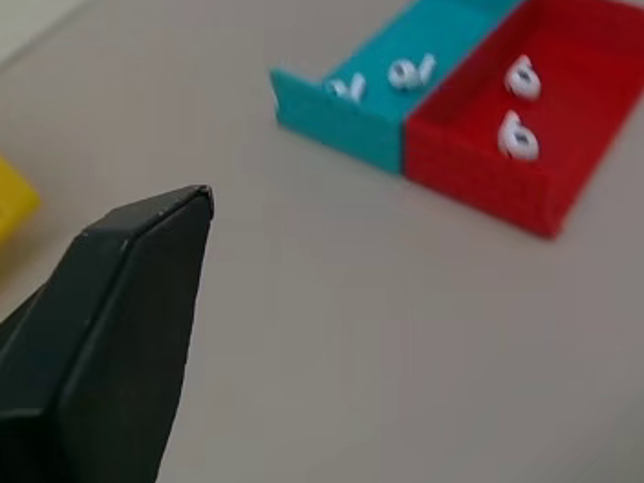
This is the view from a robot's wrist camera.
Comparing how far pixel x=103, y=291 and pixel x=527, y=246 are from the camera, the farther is pixel x=527, y=246.
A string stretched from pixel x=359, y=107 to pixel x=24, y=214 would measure 13.9 centimetres.
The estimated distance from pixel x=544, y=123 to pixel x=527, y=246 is 7.6 centimetres.
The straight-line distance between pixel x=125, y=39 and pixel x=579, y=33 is 24.1 centimetres.
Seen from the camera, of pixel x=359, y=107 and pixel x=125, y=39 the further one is pixel x=125, y=39.
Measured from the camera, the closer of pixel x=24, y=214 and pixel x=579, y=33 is pixel x=24, y=214.
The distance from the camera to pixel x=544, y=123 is 32.5 centimetres.
